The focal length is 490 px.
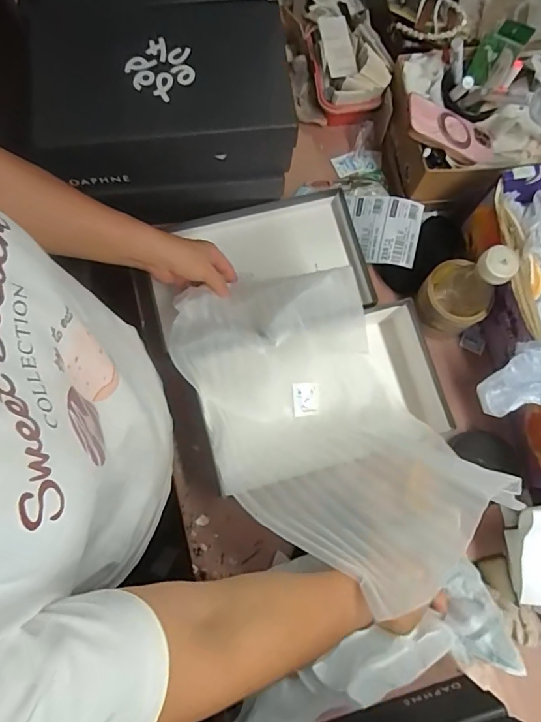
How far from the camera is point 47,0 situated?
1.889 feet

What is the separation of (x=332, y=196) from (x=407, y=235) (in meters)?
0.125

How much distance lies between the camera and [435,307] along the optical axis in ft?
2.111

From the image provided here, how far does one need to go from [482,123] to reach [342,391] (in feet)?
1.424

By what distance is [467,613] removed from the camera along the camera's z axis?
0.551m

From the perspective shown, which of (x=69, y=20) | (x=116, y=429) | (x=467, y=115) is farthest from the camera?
(x=467, y=115)

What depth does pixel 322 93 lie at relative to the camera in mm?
737

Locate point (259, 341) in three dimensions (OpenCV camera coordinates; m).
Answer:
(-0.013, -0.023, 0.579)

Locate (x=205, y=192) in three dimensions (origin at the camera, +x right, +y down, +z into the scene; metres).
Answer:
(-0.088, -0.227, 0.663)

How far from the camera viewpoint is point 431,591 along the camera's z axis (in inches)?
17.32

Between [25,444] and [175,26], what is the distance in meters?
0.552

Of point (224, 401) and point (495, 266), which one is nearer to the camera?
point (495, 266)

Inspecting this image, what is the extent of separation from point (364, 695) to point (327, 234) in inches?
22.53

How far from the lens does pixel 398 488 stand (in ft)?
1.701

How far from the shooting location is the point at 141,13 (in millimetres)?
582

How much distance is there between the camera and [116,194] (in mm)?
636

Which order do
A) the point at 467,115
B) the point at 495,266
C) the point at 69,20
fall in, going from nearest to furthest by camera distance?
the point at 495,266 < the point at 69,20 < the point at 467,115

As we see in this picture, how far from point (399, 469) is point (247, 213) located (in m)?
0.414

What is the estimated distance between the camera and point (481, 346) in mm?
706

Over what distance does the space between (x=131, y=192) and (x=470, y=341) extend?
51.1cm

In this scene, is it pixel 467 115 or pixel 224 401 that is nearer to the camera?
pixel 224 401

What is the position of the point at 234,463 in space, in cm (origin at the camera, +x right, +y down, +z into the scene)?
(-4.3, 12.3, 58.8)

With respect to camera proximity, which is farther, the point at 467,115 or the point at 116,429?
the point at 467,115
